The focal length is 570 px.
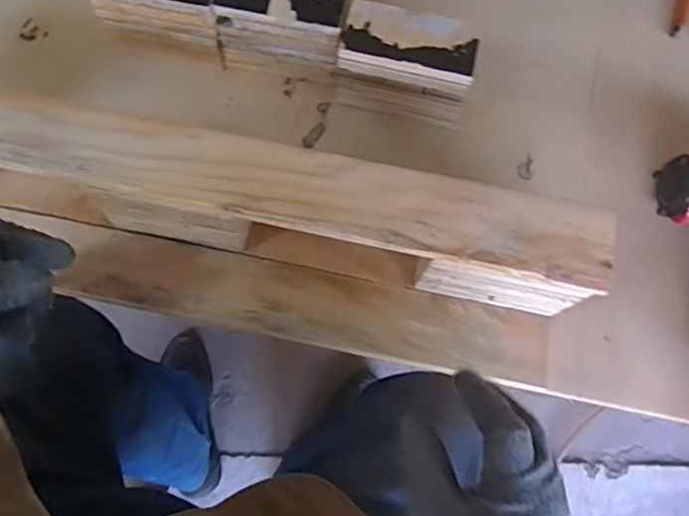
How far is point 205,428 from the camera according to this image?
3.127ft

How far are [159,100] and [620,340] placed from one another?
1.588 ft

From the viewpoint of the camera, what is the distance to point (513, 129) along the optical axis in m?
0.565

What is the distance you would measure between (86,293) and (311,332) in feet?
0.644

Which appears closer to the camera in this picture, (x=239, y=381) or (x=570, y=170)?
(x=570, y=170)

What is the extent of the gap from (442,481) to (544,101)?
1.289 feet

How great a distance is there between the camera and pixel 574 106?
22.63 inches

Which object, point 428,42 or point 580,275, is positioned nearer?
point 580,275

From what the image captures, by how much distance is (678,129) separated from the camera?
0.565 m

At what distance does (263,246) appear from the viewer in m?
0.502

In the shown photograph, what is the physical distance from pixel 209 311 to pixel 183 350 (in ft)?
1.951

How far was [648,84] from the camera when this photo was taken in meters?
0.582

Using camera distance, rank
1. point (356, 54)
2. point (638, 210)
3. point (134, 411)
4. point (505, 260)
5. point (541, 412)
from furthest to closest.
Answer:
1. point (541, 412)
2. point (134, 411)
3. point (638, 210)
4. point (356, 54)
5. point (505, 260)

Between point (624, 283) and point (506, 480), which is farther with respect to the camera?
point (624, 283)

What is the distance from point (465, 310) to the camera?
1.639 feet

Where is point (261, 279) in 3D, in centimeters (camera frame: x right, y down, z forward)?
(-7.3, 1.7, 49.4)

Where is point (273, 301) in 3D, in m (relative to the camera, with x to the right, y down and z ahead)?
(-0.061, 0.036, 0.487)

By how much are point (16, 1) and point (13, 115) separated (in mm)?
285

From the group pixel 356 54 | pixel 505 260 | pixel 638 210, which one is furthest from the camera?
pixel 638 210

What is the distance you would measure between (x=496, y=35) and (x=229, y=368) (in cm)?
76.3

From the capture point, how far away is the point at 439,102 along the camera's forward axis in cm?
51.7

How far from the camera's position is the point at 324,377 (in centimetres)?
107.0

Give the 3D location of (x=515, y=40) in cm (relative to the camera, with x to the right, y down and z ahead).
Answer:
(17.9, -23.1, 59.2)
